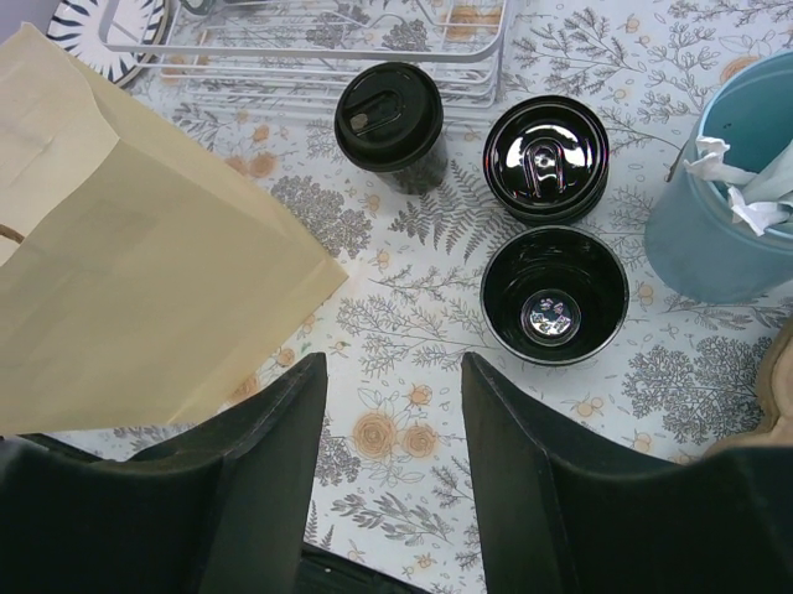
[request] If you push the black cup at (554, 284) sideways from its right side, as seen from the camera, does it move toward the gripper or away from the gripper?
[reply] toward the gripper
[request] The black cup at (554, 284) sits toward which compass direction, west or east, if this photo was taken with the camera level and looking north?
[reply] east
